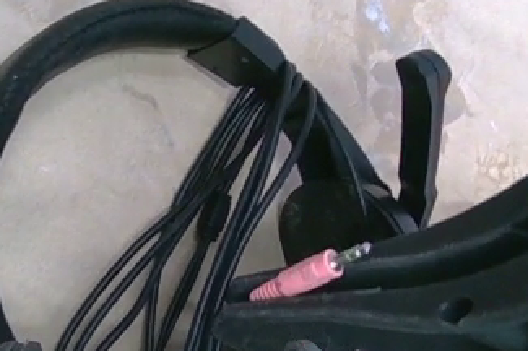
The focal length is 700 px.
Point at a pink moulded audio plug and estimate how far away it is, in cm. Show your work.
Pixel: (315, 272)
Endpoints: (254, 301), (369, 244)
Apparent size = sqrt((369 - 254)^2 + (301 - 244)^2) = 128 px
True size: about 4.0 cm
Distance = focal length * true size / apparent size = 700 * 4.0 / 128 = 21.9 cm
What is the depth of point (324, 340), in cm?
20.4
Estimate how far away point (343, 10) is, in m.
0.328
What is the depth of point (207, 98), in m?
0.286
